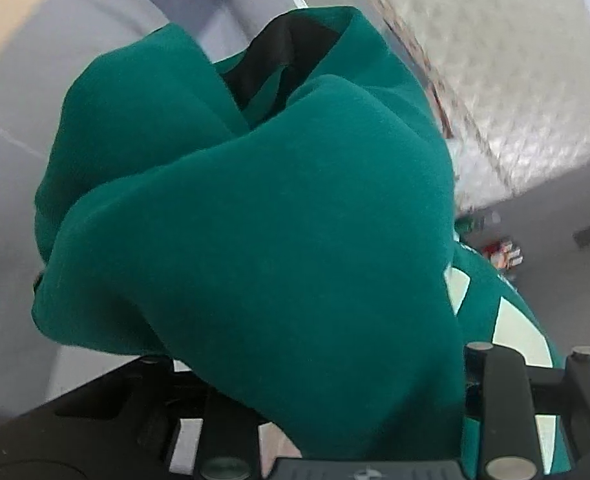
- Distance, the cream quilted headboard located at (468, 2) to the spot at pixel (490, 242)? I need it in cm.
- Approx. 76.2 centimetres
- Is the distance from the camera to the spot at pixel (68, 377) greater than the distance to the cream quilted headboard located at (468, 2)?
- No
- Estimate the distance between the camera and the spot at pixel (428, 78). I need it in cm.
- Approx. 95.7 centimetres
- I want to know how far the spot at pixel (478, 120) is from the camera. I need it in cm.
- Approx. 102.6 centimetres
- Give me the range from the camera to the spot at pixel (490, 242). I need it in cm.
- Approx. 136.8 centimetres
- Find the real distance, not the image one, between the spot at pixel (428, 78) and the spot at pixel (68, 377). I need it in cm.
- Approx. 88.5 centimetres
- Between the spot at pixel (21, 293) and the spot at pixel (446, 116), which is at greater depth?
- The spot at pixel (446, 116)
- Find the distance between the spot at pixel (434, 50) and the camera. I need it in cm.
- Approx. 90.6 centimetres
